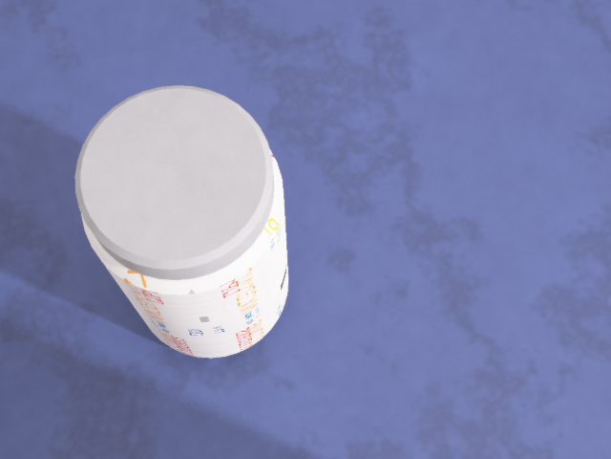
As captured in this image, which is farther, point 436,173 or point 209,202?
point 436,173

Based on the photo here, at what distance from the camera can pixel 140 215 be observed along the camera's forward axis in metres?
0.259

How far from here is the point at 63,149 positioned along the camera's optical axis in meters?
0.400

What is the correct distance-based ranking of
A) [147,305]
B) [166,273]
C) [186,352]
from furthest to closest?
[186,352] > [147,305] > [166,273]

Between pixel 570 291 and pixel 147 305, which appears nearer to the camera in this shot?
pixel 147 305

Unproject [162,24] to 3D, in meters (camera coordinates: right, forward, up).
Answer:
(-0.065, 0.420, 0.094)

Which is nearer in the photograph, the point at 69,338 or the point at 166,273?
the point at 166,273

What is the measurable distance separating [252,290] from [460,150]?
0.143 metres

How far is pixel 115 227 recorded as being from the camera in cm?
25.8

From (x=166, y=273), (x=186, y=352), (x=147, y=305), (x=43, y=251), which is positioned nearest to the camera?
(x=166, y=273)

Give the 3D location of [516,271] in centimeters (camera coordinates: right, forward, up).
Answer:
(8.8, 38.3, -1.7)

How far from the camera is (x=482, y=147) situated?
40.1 centimetres

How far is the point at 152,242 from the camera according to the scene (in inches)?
10.10

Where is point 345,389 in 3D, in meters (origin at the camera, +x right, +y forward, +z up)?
(0.016, 0.367, -0.064)

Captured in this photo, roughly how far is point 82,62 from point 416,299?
0.599 ft

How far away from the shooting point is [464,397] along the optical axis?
1.200ft

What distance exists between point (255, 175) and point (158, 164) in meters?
0.028

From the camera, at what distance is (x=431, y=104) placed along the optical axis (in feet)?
1.337

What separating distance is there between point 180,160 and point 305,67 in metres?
0.162

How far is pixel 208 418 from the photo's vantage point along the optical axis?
363mm

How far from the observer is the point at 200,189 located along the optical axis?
0.858 feet

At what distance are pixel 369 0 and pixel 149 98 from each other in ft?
0.604

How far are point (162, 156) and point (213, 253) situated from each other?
0.108 ft
